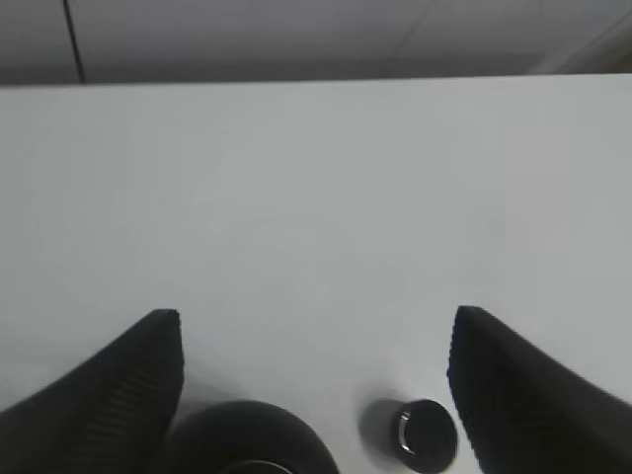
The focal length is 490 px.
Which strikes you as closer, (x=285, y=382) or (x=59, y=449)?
(x=59, y=449)

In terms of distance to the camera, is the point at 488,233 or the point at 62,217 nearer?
the point at 62,217

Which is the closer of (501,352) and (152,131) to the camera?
(501,352)

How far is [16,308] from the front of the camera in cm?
33.0

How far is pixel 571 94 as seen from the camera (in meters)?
0.57

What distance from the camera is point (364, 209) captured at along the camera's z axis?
0.44m

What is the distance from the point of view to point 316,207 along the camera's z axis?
1.395 ft

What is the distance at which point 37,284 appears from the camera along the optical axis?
33.9 cm

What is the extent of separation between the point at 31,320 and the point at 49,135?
13.7 centimetres

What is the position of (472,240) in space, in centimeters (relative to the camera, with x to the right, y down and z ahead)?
(14.8, 2.3, 45.8)

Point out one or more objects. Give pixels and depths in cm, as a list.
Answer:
- teapot (248, 438): 28.3 cm

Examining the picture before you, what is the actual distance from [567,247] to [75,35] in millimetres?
516

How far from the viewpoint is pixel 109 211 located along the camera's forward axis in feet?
1.21

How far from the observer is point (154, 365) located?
0.328 ft

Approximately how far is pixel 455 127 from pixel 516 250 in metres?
0.14

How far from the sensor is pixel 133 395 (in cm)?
9.1

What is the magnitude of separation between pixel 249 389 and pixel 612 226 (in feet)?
1.34

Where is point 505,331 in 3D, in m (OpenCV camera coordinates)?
(0.040, 0.024, 0.103)
